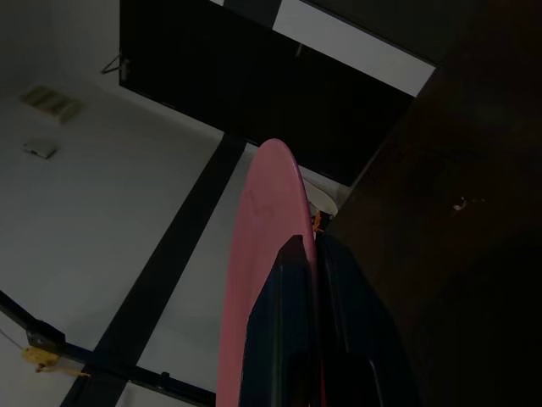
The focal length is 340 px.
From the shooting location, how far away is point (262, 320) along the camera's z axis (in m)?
0.075

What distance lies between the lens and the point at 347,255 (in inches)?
3.46

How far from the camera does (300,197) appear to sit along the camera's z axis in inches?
4.19

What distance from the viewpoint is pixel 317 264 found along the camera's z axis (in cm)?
8.6

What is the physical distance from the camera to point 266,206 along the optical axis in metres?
0.189

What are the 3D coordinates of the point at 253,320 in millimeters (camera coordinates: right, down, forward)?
(-4, 28, 77)

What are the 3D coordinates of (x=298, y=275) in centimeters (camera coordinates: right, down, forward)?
(0.6, 1.8, 8.1)

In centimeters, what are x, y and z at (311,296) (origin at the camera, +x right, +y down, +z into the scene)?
(0.9, 2.2, 7.7)

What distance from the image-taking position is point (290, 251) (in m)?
0.091

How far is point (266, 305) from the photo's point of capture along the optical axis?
7.7cm

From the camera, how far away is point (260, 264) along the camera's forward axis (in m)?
0.203

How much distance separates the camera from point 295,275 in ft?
0.264
